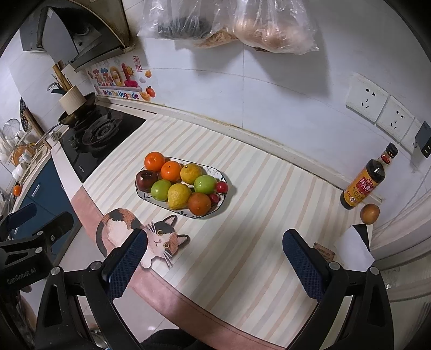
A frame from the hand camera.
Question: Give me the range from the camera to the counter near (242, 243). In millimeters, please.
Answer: Approx. 377mm

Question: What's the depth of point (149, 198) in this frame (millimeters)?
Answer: Approx. 444mm

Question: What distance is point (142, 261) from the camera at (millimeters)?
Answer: Approx. 363mm

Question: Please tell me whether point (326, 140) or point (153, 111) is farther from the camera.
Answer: Point (153, 111)

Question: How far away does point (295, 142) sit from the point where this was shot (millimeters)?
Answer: Approx. 438mm

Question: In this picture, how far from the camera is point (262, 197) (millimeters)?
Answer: Approx. 437mm

